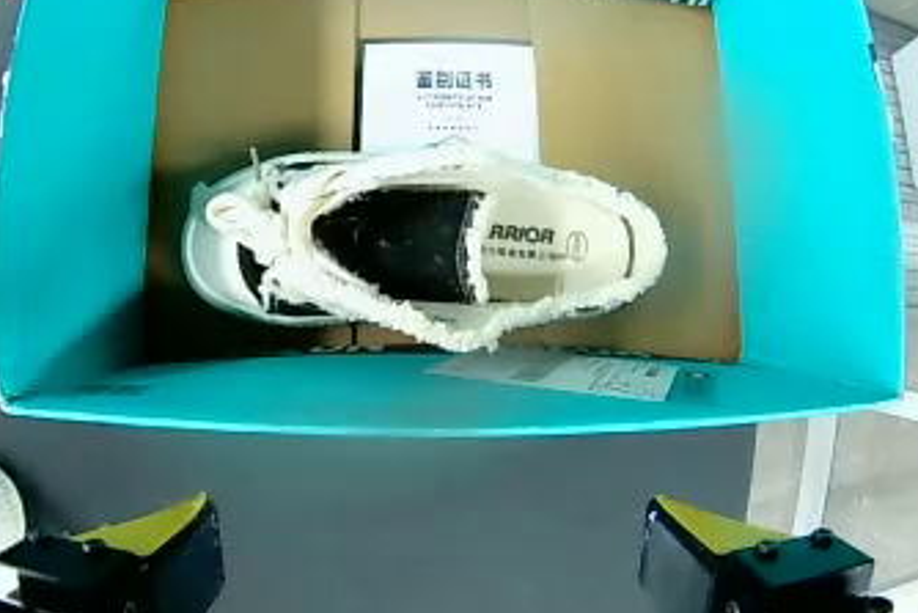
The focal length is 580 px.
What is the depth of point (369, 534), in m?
0.350
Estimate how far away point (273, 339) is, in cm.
34.3
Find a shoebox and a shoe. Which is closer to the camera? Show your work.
Shoebox: pixel (204, 4), depth ≈ 34.1 cm
Shoe: pixel (454, 246), depth ≈ 26.9 cm
Depths: 26.9 < 34.1
Answer: shoe
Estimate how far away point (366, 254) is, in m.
0.282
